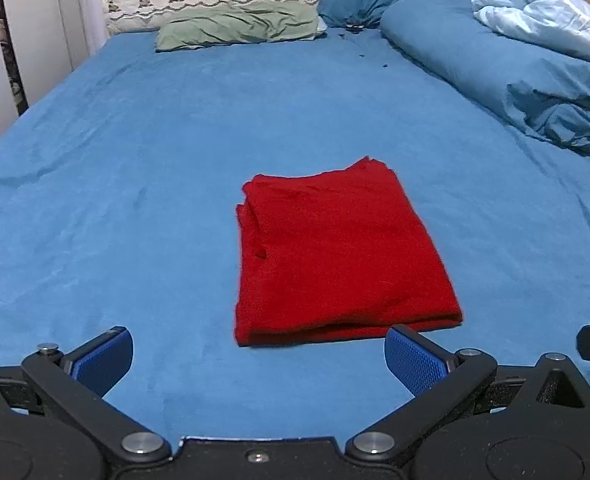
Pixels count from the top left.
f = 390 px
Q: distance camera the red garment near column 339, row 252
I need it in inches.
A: About 16.9 in.
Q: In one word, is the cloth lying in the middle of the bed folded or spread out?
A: Folded
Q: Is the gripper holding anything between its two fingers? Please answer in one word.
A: No
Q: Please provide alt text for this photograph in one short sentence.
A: A folded red cloth lies on a blue bedsheet in front of a black robotic gripper with blue pads.
